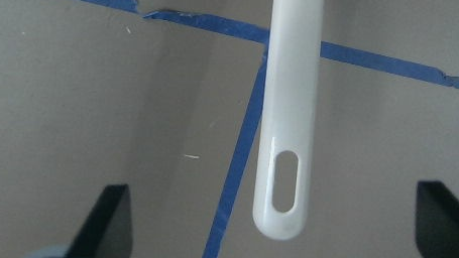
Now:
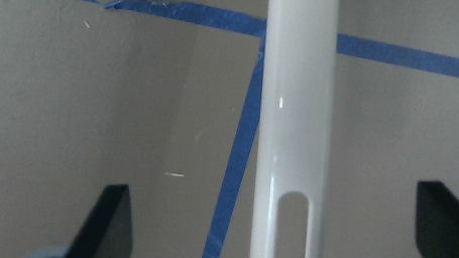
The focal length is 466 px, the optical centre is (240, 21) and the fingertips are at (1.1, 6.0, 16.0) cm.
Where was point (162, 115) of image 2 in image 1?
[184, 106]
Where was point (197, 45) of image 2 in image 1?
[214, 49]
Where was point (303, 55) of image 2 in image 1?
[296, 53]
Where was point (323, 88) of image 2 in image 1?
[310, 77]
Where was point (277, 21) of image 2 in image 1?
[278, 30]
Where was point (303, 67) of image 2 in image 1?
[296, 61]
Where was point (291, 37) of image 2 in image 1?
[287, 40]
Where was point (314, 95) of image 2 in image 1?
[303, 81]
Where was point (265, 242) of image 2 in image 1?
[266, 189]
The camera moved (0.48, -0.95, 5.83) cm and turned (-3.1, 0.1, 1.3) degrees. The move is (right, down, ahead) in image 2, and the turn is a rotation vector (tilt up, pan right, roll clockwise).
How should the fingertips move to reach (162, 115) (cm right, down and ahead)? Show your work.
In image 1: (184, 106)
Lens distortion: small
Without the rotation = (184, 106) rotated by (3.1, -0.1, -1.3) degrees = (185, 81)
Parallax in y = 81 - 115 = -34 px
Pixels from centre = 81 - 21 = 60 px
Depth = (focal length × move down - pixels from centre × move ahead) / parallax = (466 × (-0.95) - 60 × 5.83) / (-34) = (-442.7 - 349.8) / (-34) = -792.5 / (-34) = 23.3 cm
Right of the camera = (x - centre x) × depth / focal length = (162 - 240) × 23.3 / 466 = -3.9 cm
Down from the camera = (y - centre y) × depth / focal length = (115 - 21) × 23.3 / 466 = 4.7 cm
From the fingertips = (right, down, depth) - fingertips = (-3.9, 4.7, 23.3) - (1.1, 6.0, 16.0) = (-5.0, -1.3, 7.3) cm
Would the fingertips close on that exact spot? no
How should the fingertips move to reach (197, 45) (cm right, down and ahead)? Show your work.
In image 1: (214, 49)
Lens distortion: small
Without the rotation = (214, 49) rotated by (3.1, -0.1, -1.3) degrees = (214, 24)
Parallax in y = 24 - 45 = -21 px
Pixels from centre = 24 - 21 = 3 px
Depth = (focal length × move down - pixels from centre × move ahead) / parallax = (466 × (-0.95) - 3 × 5.83) / (-21) = (-442.7 - 17.49) / (-21) = -460.19 / (-21) = 21.9 cm
Right of the camera = (x - centre x) × depth / focal length = (197 - 240) × 21.9 / 466 = -2.0 cm
Down from the camera = (y - centre y) × depth / focal length = (45 - 21) × 21.9 / 466 = 1.1 cm
From the fingertips = (right, down, depth) - fingertips = (-2.0, 1.1, 21.9) - (1.1, 6.0, 16.0) = (-3.1, -4.9, 5.9) cm
Would the fingertips close on that exact spot? no
